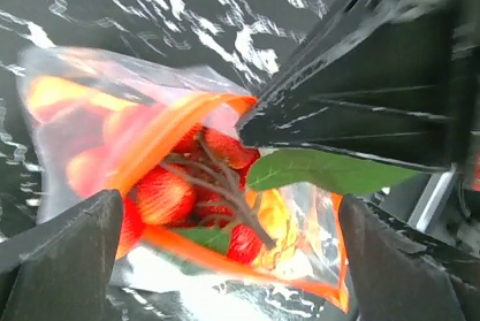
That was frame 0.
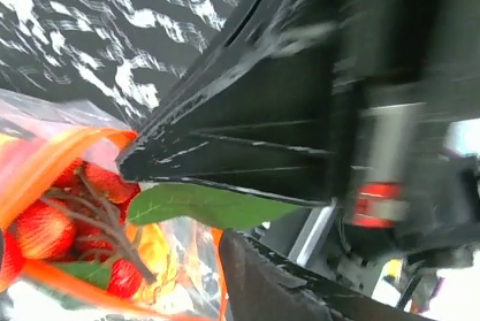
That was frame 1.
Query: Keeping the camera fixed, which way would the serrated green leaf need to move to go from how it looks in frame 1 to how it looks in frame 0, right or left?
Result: Right.
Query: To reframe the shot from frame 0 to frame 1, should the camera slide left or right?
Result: Right.
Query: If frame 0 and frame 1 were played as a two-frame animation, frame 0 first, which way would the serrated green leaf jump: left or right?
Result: Left.
